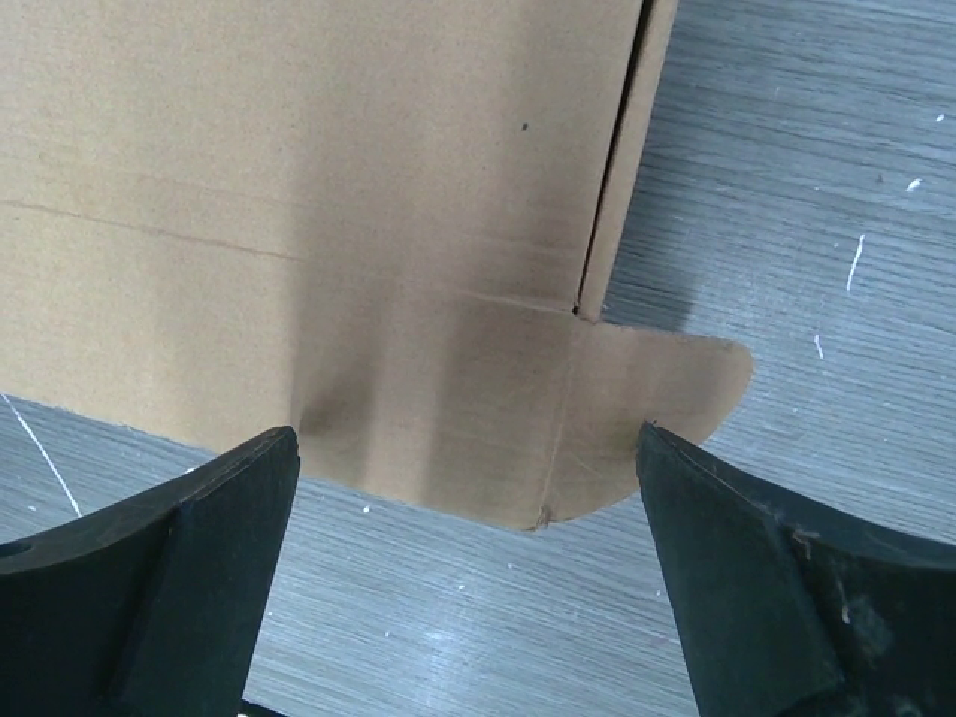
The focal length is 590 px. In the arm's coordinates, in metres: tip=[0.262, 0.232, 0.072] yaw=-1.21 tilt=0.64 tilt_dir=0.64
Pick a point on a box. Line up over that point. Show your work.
Box: pixel (330, 217)
Spot straight below the gripper: (461, 435)
Offset right in the image: about -0.030 m
Offset up in the image: about 0.054 m
Image right, in the arm's axes = (cos(yaw), sin(yaw)) = (cos(-1.21), sin(-1.21)) = (0.353, -0.936)
Image up, in the arm's axes = (-sin(yaw), cos(yaw)) = (0.936, 0.353)
Move = offset right * image right + offset up * image up = -0.030 * (0.353, -0.936) + 0.054 * (0.936, 0.353) = (0.040, 0.047) m
New position = tip + move = (0.262, 0.232) + (0.040, 0.047) = (0.302, 0.279) m
Distance to move = sqrt(0.040^2 + 0.047^2) = 0.062 m
Lined up before the move (within 0.02 m)? 0.062 >= 0.02, so no
